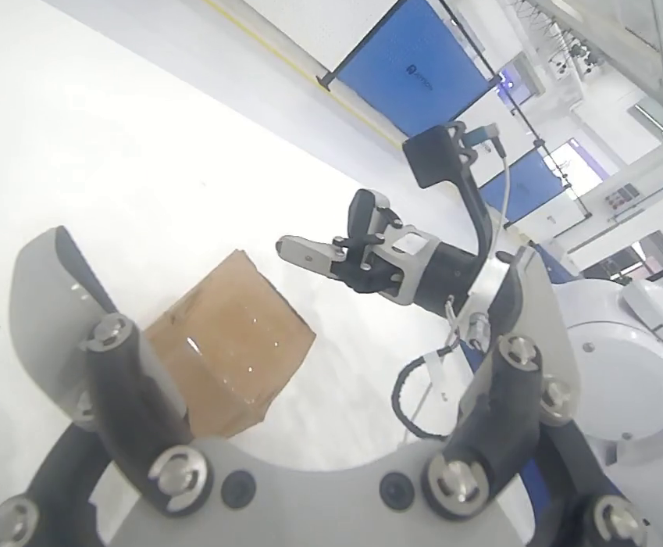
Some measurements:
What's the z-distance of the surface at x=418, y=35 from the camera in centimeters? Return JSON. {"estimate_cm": 307}
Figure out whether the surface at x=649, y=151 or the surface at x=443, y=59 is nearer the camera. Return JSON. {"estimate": "surface at x=443, y=59"}
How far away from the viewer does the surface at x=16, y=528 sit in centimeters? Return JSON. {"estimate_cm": 7}
